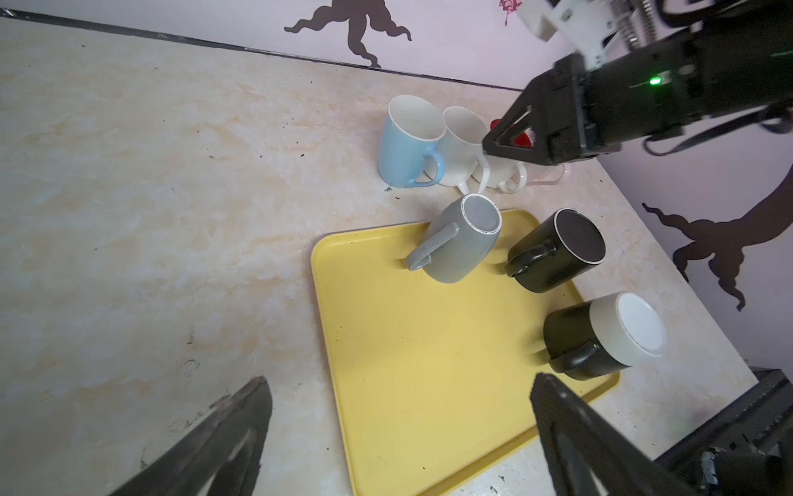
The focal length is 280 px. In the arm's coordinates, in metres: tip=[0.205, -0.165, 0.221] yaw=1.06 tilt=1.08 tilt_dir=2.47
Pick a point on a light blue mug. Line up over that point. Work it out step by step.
Light blue mug: pixel (411, 114)
Going straight down, the gripper lands at: (338, 420)
Gap right in the picture ≈ 0.056 m
Gap up in the picture ≈ 0.348 m
Picture right, in the arm's axes = (cos(yaw), sin(yaw)) = (cos(1.06), sin(1.06)) = (0.489, 0.872)
Picture up, in the arm's axes = (-sin(yaw), cos(yaw)) = (-0.872, 0.489)
Move = gap right * picture right + gap up * picture up = 0.056 * (0.489, 0.872) + 0.348 * (-0.872, 0.489) = (-0.276, 0.219) m
New position = tip + move = (0.205, -0.165) + (-0.276, 0.219) = (-0.071, 0.054) m
Distance to move = sqrt((-0.276)^2 + 0.219^2) = 0.352 m
Lined up before moving (within 0.02 m)? 0.352 >= 0.02, so no
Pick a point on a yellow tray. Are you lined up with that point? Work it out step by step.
Yellow tray: pixel (436, 350)
Going straight down, the gripper lands at: (338, 420)
Gap right in the picture ≈ 0.107 m
Gap up in the picture ≈ 0.067 m
Picture right, in the arm's axes = (cos(yaw), sin(yaw)) = (cos(1.06), sin(1.06)) = (0.489, 0.872)
Picture up, in the arm's axes = (-sin(yaw), cos(yaw)) = (-0.872, 0.489)
Move = gap right * picture right + gap up * picture up = 0.107 * (0.489, 0.872) + 0.067 * (-0.872, 0.489) = (-0.006, 0.126) m
New position = tip + move = (0.205, -0.165) + (-0.006, 0.126) = (0.199, -0.039) m
Distance to move = sqrt((-0.006)^2 + 0.126^2) = 0.126 m
Lined up (within 0.02 m)? 0.126 >= 0.02, so no
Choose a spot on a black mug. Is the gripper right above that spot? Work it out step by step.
Black mug: pixel (563, 249)
Going straight down, the gripper lands at: (338, 420)
Gap right in the picture ≈ 0.246 m
Gap up in the picture ≈ 0.165 m
Picture right, in the arm's axes = (cos(yaw), sin(yaw)) = (cos(1.06), sin(1.06)) = (0.489, 0.872)
Picture up, in the arm's axes = (-sin(yaw), cos(yaw)) = (-0.872, 0.489)
Move = gap right * picture right + gap up * picture up = 0.246 * (0.489, 0.872) + 0.165 * (-0.872, 0.489) = (-0.024, 0.295) m
New position = tip + move = (0.205, -0.165) + (-0.024, 0.295) = (0.181, 0.130) m
Distance to move = sqrt((-0.024)^2 + 0.295^2) = 0.296 m
Lined up (within 0.02 m)? 0.296 >= 0.02, so no
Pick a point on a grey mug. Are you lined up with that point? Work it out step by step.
Grey mug: pixel (461, 234)
Going straight down, the gripper lands at: (338, 420)
Gap right in the picture ≈ 0.107 m
Gap up in the picture ≈ 0.161 m
Picture right, in the arm's axes = (cos(yaw), sin(yaw)) = (cos(1.06), sin(1.06)) = (0.489, 0.872)
Picture up, in the arm's axes = (-sin(yaw), cos(yaw)) = (-0.872, 0.489)
Move = gap right * picture right + gap up * picture up = 0.107 * (0.489, 0.872) + 0.161 * (-0.872, 0.489) = (-0.088, 0.172) m
New position = tip + move = (0.205, -0.165) + (-0.088, 0.172) = (0.117, 0.007) m
Distance to move = sqrt((-0.088)^2 + 0.172^2) = 0.193 m
Lined up (within 0.02 m)? 0.193 >= 0.02, so no
